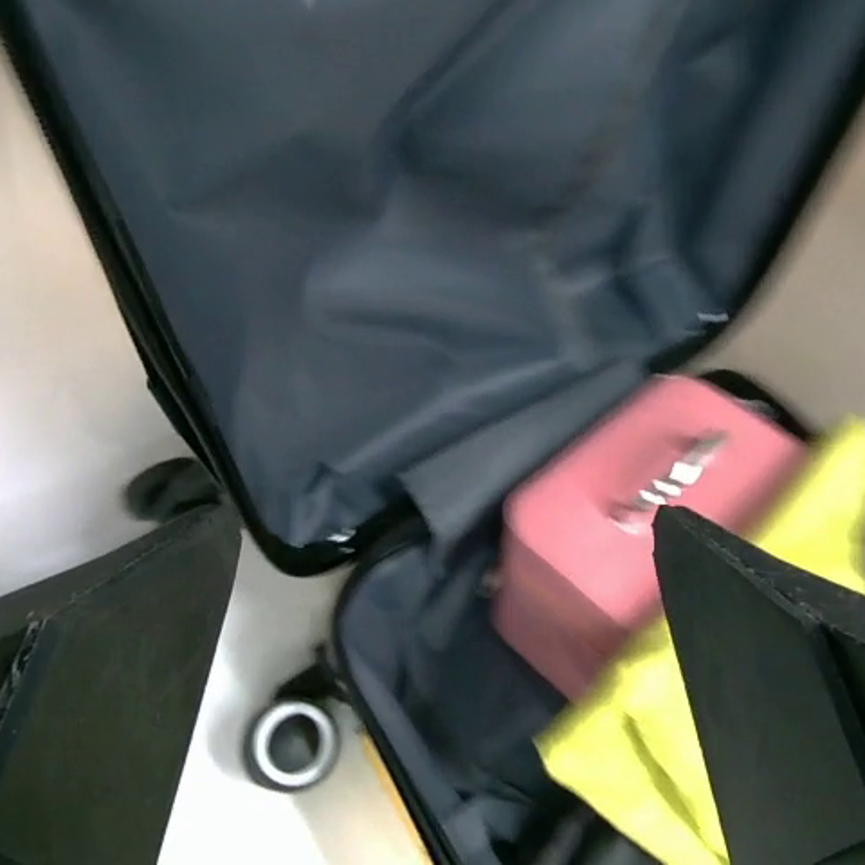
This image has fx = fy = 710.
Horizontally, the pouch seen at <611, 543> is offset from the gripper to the right.
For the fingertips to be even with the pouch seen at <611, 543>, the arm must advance 128 millimeters.
